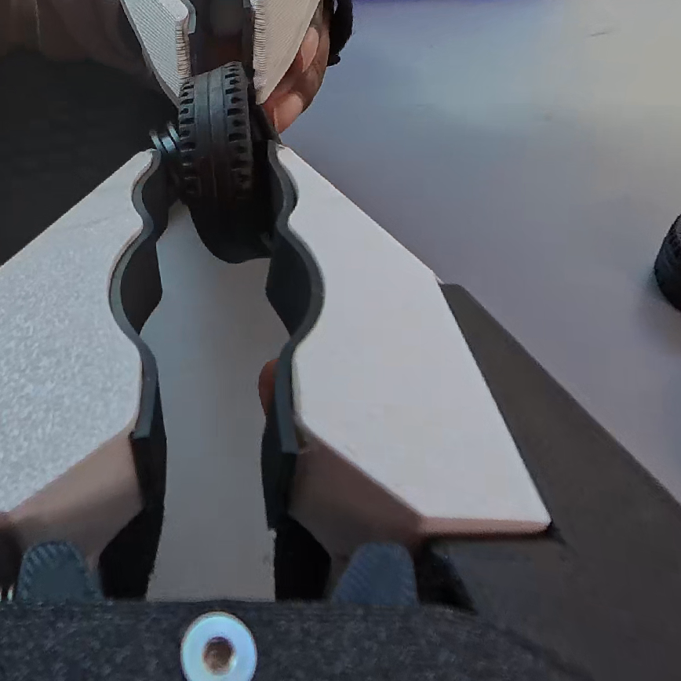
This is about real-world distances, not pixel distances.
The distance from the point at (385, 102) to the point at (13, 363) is 0.289 m.
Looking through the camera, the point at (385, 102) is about 0.326 m away.
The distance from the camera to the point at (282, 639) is 0.056 m.
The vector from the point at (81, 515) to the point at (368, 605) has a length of 0.031 m.
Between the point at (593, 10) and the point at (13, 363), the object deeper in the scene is the point at (593, 10).
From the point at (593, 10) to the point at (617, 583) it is 0.397 m.
